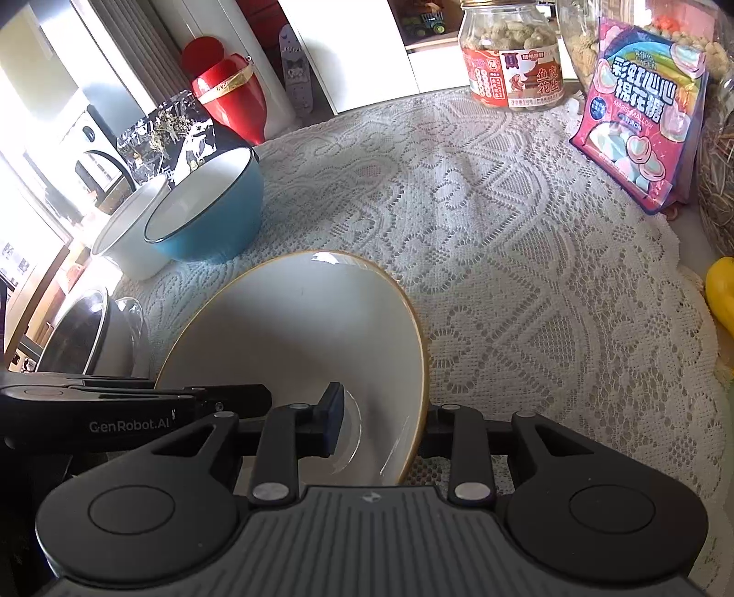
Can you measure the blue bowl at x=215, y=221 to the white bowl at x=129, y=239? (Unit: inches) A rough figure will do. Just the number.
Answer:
6
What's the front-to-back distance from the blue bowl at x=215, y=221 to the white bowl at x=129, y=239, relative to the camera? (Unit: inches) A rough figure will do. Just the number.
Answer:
2
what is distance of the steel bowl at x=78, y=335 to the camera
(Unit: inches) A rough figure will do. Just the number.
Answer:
11
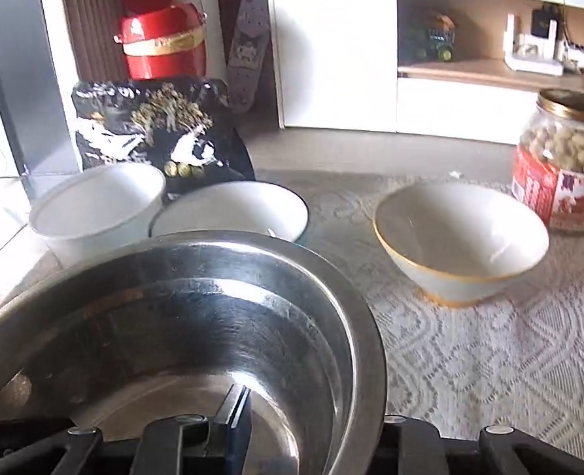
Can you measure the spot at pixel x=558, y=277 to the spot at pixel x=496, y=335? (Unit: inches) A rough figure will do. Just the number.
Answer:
5
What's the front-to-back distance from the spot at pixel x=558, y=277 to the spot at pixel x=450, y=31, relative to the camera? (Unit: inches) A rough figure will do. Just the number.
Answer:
48
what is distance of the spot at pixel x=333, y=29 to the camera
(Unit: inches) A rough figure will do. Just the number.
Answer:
64
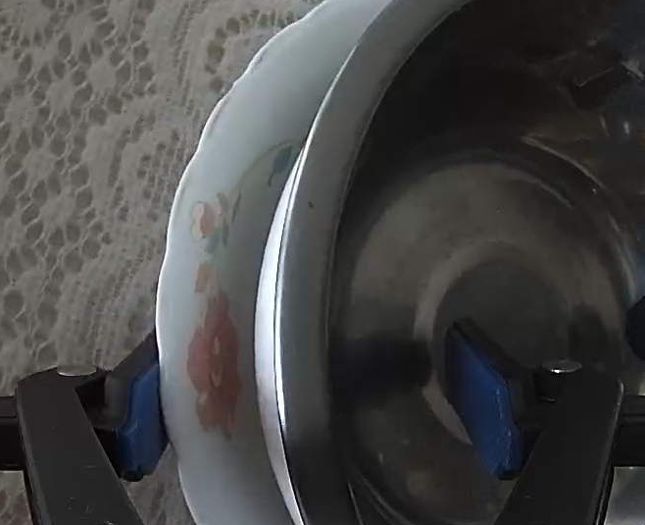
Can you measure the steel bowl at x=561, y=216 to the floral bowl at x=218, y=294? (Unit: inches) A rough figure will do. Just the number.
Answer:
4
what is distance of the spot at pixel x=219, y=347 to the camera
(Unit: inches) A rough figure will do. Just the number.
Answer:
4
